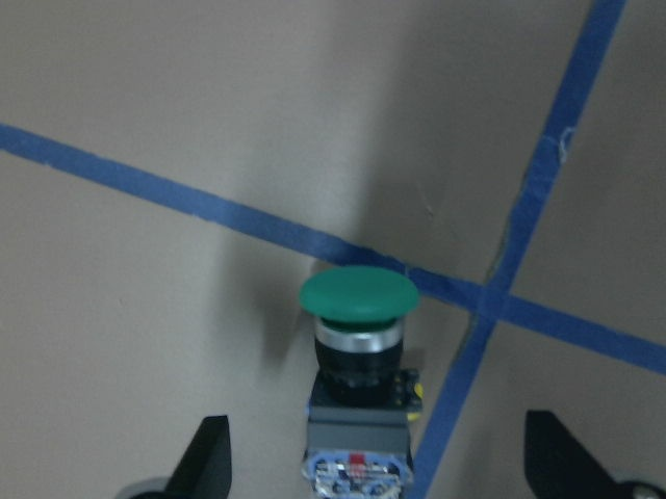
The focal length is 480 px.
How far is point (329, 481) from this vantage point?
0.524 ft

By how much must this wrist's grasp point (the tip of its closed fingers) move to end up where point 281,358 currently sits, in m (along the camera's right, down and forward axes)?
(-0.034, -0.016, 0.028)

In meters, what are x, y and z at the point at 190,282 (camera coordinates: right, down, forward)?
(-0.056, 0.012, 0.185)

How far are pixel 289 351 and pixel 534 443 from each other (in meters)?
0.091

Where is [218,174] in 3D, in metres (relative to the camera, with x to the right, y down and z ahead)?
(-0.043, -0.028, 0.177)

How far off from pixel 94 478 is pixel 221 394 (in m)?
0.071

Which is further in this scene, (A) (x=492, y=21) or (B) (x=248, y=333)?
(B) (x=248, y=333)

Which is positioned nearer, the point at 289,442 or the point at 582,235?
the point at 582,235

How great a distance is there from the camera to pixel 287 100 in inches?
6.68

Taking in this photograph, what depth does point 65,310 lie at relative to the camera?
0.632ft

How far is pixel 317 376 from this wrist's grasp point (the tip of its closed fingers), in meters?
0.024

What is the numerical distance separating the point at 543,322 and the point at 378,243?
2.62 inches

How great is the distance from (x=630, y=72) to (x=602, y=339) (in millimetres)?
92

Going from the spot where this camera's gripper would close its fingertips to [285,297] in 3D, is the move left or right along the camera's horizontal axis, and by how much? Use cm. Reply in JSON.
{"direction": "left", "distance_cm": 3.1}

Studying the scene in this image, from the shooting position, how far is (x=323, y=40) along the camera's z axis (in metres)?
0.165

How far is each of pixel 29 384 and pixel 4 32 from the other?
137mm

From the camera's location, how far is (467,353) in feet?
0.592

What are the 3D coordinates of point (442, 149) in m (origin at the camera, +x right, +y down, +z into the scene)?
(0.037, -0.036, 0.168)

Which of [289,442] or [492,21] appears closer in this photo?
[492,21]

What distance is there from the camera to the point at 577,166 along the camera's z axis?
6.48 inches

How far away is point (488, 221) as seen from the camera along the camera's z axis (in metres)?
0.170

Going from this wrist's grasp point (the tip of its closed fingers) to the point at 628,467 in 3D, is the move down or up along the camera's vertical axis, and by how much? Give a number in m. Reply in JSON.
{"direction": "down", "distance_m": 0.025}

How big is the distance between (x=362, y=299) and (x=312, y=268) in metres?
0.038

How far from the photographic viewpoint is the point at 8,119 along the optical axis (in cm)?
18.0

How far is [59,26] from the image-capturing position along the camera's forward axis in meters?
0.172
